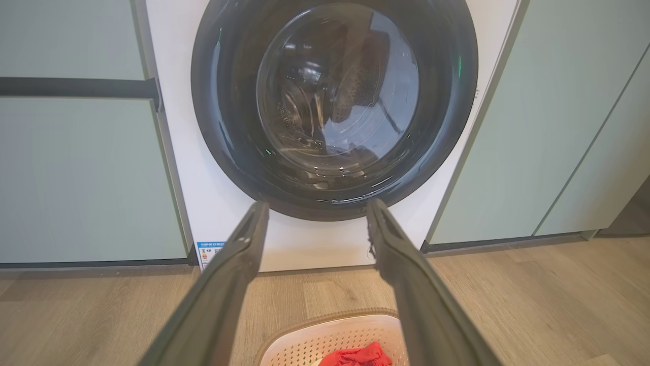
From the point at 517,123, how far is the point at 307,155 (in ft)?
1.639

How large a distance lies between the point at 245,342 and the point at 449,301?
1.962 ft

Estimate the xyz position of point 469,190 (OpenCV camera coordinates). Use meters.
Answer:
(0.383, 0.038, 0.650)

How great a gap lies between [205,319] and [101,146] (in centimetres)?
51.9

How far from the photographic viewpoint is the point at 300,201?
1.658ft

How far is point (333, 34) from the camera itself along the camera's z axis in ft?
1.344

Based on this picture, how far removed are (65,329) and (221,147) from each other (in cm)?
54.4

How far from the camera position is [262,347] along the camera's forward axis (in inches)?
15.05

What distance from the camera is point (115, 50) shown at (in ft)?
1.168

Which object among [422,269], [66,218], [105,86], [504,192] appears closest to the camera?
[422,269]

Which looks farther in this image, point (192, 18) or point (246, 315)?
point (246, 315)

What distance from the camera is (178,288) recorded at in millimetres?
615

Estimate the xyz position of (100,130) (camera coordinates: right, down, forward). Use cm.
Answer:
(-38.1, -7.7, 41.0)

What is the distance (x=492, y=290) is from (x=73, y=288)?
1124 mm

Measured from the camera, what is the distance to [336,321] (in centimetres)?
43.6

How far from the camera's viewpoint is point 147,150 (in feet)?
1.448

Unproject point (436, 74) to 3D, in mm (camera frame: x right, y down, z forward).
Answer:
(201, -181, 440)

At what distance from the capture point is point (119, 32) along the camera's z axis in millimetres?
346

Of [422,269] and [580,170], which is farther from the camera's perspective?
[580,170]

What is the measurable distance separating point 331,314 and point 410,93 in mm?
425

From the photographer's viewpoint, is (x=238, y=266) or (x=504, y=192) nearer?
(x=238, y=266)

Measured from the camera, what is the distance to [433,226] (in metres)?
0.692

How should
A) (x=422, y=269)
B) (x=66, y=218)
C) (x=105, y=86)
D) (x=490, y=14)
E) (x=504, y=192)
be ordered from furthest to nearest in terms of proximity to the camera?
(x=504, y=192)
(x=66, y=218)
(x=490, y=14)
(x=105, y=86)
(x=422, y=269)
